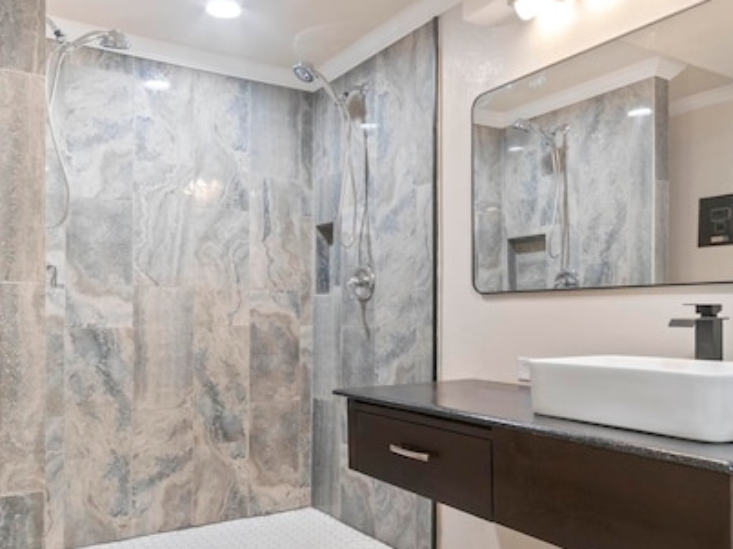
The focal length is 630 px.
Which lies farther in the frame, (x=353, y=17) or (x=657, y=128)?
(x=353, y=17)

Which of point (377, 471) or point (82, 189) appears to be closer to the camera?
point (377, 471)

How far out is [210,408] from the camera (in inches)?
122

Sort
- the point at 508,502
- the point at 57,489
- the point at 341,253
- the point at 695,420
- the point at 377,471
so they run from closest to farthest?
the point at 695,420, the point at 508,502, the point at 377,471, the point at 57,489, the point at 341,253

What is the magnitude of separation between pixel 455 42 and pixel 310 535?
88.4 inches

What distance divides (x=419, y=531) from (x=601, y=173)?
5.17 feet

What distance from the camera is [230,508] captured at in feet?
10.2

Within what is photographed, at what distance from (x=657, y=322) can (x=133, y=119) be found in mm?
2354

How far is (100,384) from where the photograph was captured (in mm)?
2779

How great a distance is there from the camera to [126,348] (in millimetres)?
2857

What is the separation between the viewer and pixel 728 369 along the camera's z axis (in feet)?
4.75

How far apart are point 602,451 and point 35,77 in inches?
64.7

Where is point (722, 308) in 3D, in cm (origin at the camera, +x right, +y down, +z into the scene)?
(88, 9, 164)

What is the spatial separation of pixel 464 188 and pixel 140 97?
1587 mm

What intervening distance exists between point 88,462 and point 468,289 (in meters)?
1.83

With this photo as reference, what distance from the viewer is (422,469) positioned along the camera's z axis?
1670mm

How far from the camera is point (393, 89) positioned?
2.87m

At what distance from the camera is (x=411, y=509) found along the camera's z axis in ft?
8.68

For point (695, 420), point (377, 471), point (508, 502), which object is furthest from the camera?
point (377, 471)

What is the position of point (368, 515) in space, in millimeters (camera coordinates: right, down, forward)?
(5, 1131, 2923)

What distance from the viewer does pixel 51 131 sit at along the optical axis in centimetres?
267

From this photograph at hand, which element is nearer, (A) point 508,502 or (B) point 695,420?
(B) point 695,420

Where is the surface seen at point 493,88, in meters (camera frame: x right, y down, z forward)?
(0.44, -0.66, 2.32)
